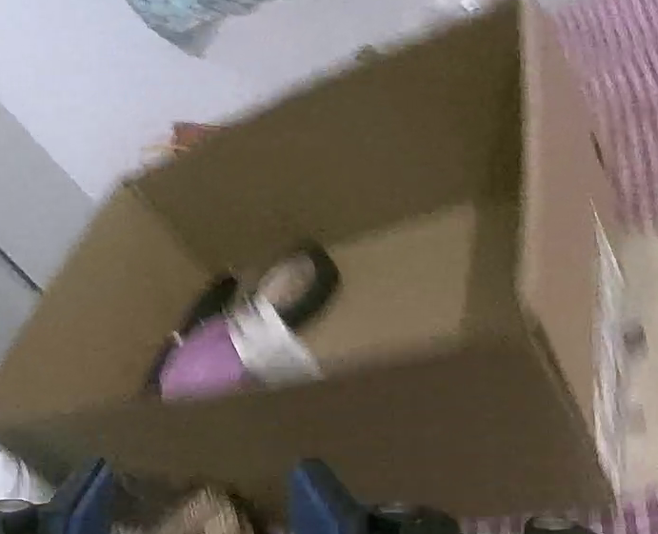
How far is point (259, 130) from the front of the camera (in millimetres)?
449

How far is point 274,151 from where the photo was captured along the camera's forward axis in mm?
458

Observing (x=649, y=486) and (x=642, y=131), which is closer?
(x=649, y=486)

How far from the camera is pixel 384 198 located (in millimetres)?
464

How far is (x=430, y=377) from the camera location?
228 millimetres

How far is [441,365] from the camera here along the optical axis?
8.79 inches

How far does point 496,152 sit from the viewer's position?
16.35 inches

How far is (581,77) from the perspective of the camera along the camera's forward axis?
0.478 meters

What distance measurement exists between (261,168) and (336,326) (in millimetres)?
117

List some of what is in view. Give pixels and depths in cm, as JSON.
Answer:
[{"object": "open cardboard box", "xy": [381, 430], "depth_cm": 25.7}]

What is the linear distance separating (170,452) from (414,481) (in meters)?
0.111

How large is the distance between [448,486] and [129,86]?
4.441 ft

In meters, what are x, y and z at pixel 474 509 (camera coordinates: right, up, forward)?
(0.064, -0.100, 0.283)

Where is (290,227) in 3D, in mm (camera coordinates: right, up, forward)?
(-27, 28, 501)

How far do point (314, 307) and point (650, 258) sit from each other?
0.216 meters

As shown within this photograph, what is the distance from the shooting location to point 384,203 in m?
0.465
